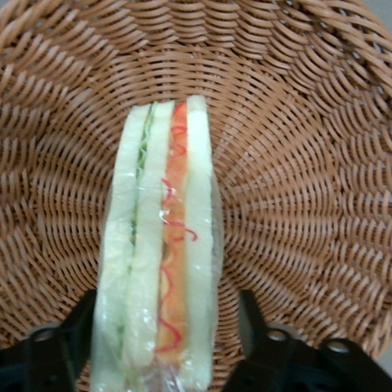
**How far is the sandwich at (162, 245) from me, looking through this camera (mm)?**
138 mm

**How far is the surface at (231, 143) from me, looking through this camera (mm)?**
206 mm

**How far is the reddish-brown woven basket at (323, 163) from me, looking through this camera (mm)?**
211 mm

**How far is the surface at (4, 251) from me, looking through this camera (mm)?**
211 mm

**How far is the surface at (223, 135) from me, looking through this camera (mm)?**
206 mm

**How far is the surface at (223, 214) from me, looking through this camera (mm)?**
217 mm

